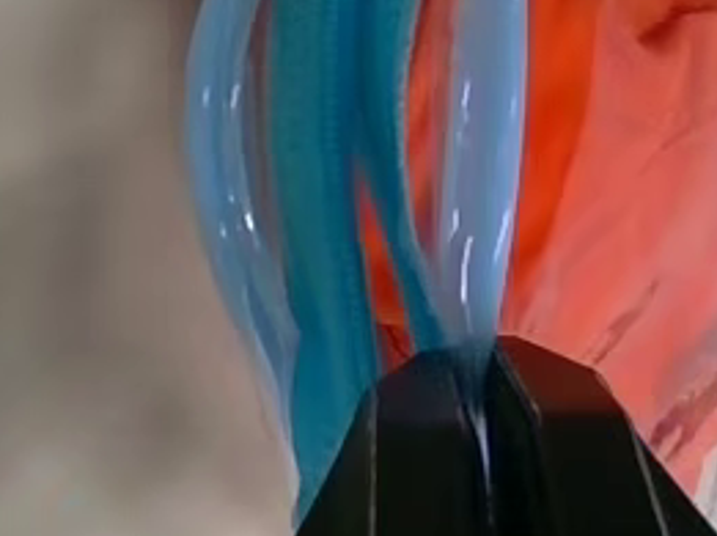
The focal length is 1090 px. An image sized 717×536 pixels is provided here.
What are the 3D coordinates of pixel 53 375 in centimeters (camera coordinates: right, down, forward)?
(-3.8, 1.3, 13.5)

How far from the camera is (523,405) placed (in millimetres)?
79

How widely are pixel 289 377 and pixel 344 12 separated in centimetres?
3.8

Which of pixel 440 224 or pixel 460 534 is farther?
pixel 440 224

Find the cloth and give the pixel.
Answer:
(652, 92)

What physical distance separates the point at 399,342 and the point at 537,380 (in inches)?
0.79

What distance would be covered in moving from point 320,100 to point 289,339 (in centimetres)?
2.6

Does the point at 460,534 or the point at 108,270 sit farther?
the point at 108,270

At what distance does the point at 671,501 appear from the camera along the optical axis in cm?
7.0

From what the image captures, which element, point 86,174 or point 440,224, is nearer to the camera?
point 440,224

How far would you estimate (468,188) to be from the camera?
100 mm

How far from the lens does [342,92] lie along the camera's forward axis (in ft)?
0.33

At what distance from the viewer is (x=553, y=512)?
6.8 centimetres

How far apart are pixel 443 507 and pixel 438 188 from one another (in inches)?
1.51

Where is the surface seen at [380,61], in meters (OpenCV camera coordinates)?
(0.002, -0.019, 0.100)

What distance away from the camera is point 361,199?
10.1 cm

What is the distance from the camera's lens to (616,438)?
74 millimetres

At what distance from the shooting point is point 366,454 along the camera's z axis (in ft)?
0.24
